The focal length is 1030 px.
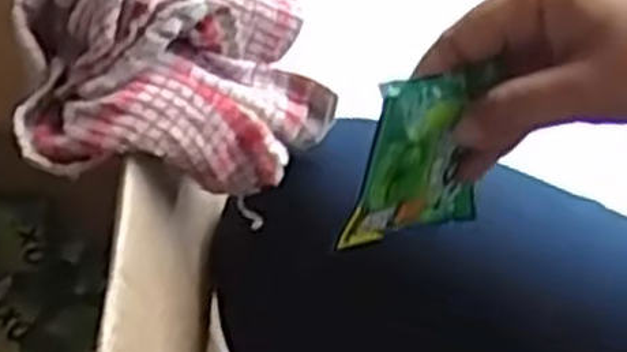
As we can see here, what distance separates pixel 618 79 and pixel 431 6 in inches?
46.66

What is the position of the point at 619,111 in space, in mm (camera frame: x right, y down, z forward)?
(115, -24, 380)

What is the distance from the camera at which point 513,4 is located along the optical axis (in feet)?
1.276

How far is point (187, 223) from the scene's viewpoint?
51.7cm

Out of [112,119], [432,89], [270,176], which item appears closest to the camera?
[432,89]

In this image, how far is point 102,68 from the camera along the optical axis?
453 mm

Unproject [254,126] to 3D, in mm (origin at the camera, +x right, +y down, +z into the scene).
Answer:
(-26, -23, 472)

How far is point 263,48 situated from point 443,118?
142 mm

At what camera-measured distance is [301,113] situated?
49.9 cm

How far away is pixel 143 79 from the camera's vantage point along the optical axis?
44.7 centimetres

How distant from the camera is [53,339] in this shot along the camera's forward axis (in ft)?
2.372

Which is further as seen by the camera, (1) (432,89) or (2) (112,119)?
(2) (112,119)

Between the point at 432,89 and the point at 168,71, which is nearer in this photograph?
the point at 432,89

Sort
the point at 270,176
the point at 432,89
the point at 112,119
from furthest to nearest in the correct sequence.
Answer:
the point at 270,176 → the point at 112,119 → the point at 432,89

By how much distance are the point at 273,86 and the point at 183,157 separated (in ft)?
0.223

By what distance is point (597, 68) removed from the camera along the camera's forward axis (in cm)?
37.4

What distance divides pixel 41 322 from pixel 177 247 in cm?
26.7

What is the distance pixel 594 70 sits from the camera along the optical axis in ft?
1.226

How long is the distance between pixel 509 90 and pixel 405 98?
3.9 cm

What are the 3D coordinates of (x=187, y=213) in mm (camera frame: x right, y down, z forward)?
(-61, 18, 517)

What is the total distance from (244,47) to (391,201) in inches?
5.36

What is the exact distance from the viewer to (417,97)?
0.388 metres

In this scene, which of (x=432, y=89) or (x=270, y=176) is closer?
(x=432, y=89)
